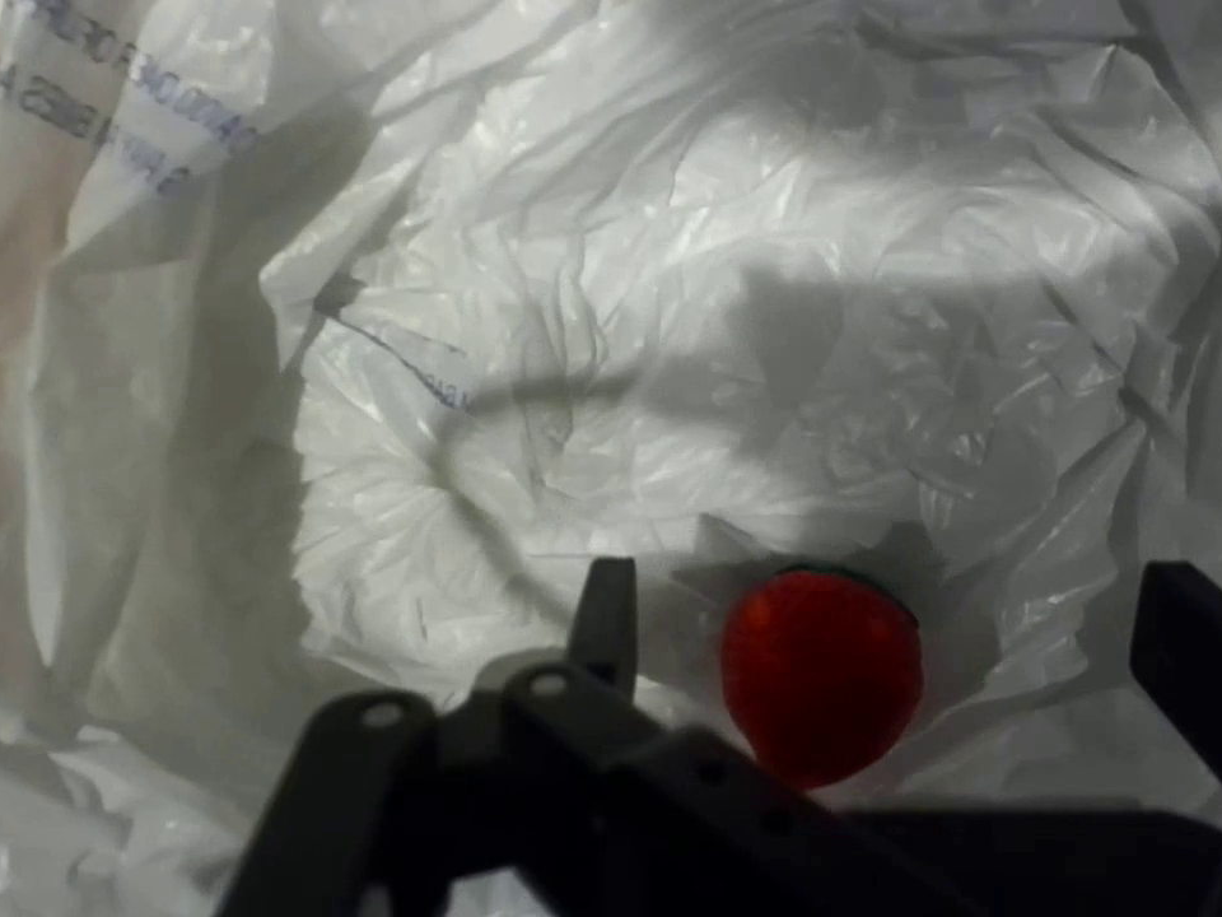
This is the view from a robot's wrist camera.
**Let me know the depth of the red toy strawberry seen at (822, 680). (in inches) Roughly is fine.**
approximately 8in

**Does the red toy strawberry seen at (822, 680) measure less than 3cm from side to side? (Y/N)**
N

